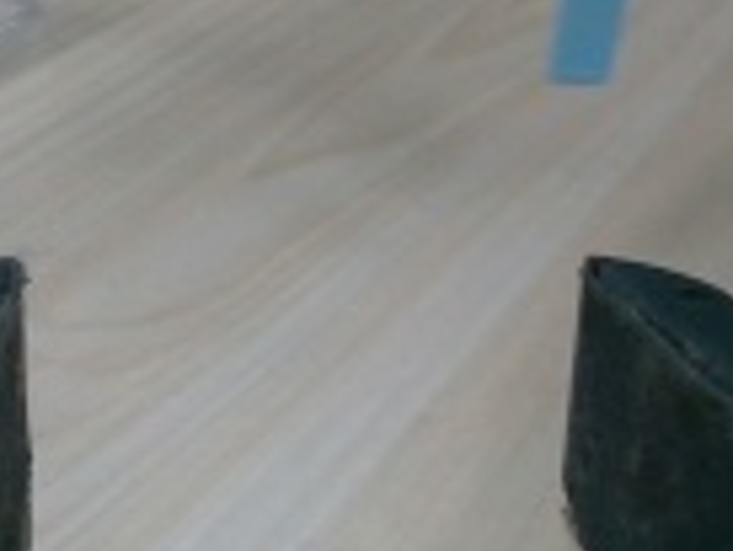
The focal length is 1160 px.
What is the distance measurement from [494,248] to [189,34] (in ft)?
0.39

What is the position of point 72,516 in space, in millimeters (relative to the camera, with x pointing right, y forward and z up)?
(-48, 186, -40)

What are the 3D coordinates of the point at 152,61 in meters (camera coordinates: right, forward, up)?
(-0.059, 0.311, 0.058)

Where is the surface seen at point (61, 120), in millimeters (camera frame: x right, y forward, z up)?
(-76, 281, 39)

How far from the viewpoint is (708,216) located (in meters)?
0.28

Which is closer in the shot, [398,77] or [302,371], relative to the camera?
[302,371]

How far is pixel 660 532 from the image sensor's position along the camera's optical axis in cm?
8.8

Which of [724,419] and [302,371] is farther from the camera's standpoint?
[302,371]

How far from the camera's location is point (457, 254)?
0.26 m

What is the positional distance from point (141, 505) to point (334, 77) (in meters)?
0.16

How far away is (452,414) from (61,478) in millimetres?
73

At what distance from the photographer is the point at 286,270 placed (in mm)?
247

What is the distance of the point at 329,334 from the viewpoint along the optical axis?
23.2 centimetres

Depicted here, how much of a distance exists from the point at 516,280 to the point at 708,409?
17.3 cm

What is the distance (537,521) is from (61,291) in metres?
0.10

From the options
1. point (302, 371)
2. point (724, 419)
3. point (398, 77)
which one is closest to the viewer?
point (724, 419)

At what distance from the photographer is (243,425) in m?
0.21

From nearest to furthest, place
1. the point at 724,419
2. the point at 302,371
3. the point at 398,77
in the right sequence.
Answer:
the point at 724,419 < the point at 302,371 < the point at 398,77

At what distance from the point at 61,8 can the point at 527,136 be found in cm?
13.9

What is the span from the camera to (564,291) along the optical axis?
255 millimetres

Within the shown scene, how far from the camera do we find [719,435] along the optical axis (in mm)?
81

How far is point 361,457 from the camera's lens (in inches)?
8.14
